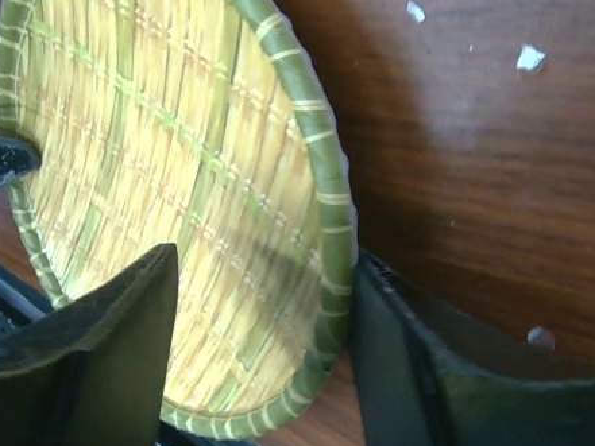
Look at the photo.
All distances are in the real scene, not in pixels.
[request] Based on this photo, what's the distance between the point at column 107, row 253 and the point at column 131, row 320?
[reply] Close to 12.7 centimetres.
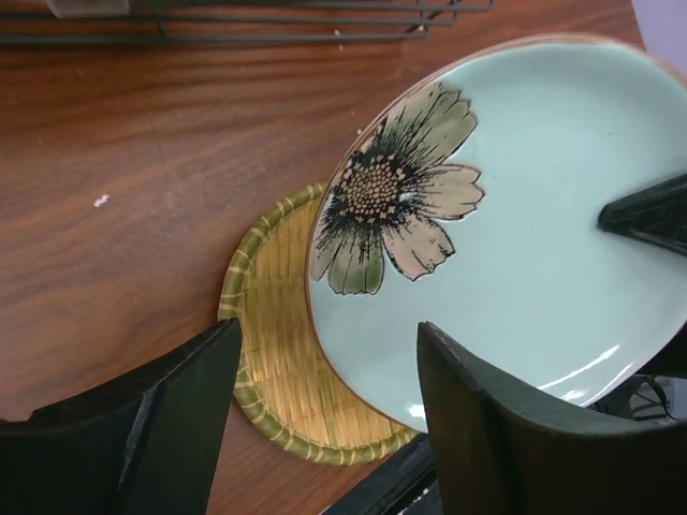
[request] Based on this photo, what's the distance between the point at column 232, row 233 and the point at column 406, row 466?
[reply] Close to 20.7 centimetres.
